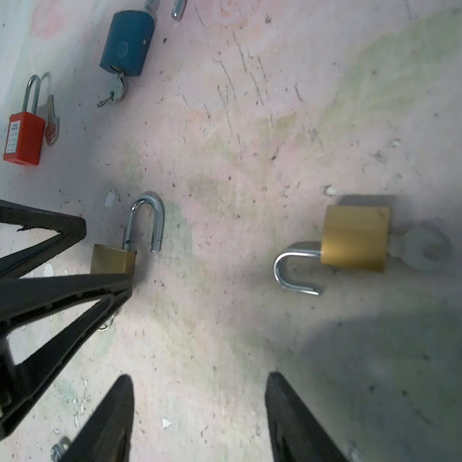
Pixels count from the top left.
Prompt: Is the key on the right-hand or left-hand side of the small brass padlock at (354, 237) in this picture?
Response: Right.

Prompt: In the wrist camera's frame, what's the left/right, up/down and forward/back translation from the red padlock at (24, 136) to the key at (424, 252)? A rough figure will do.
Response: 24 cm to the right, 9 cm down, 18 cm back.

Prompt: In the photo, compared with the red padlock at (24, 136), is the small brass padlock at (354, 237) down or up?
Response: Down.

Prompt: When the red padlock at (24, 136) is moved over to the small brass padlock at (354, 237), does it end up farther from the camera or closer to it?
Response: Closer.

